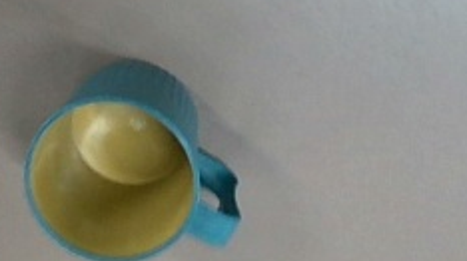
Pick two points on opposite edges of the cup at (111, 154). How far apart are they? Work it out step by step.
Actual size: about 8.9 cm
Edge pixels: (76, 90), (165, 250)
Apparent size = sqrt((165 - 76)^2 + (250 - 90)^2) = 183 px
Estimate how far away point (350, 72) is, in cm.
42.9
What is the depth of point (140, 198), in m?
0.41
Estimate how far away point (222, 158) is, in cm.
44.4
